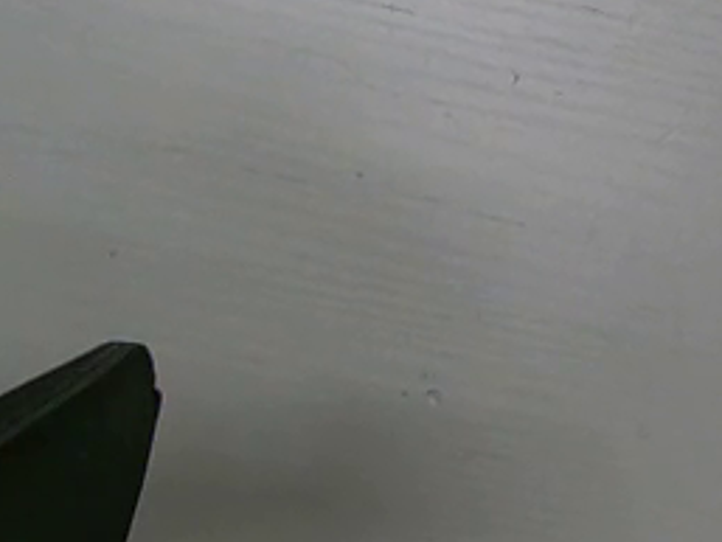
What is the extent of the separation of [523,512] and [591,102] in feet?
0.33

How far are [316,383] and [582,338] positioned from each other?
0.07m

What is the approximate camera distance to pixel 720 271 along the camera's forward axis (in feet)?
0.87

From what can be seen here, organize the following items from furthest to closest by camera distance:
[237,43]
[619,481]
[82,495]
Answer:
[619,481]
[237,43]
[82,495]

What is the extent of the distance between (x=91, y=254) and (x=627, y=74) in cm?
13.0

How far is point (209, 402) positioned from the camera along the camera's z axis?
0.860 feet

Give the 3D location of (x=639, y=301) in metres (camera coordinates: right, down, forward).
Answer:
(0.068, 0.008, 0.265)

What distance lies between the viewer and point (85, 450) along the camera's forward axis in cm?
13.2

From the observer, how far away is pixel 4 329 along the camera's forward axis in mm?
257

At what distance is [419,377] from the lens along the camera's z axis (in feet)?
0.87

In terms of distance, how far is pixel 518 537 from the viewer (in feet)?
0.90

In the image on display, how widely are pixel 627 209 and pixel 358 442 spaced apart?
0.281 feet

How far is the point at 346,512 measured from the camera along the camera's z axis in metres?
0.27

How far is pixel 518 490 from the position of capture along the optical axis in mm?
271

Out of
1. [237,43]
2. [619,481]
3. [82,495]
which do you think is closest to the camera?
[82,495]

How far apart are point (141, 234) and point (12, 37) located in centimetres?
5.0

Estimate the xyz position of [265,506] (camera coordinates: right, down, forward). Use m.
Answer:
(-0.022, 0.056, 0.267)

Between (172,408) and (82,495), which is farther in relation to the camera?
(172,408)

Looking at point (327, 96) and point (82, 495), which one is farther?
point (327, 96)

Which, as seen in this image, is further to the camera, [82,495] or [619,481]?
[619,481]

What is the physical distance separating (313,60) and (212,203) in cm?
4.0

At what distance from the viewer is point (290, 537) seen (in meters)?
0.27

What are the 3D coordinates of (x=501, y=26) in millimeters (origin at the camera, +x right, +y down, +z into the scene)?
(33, -57, 253)
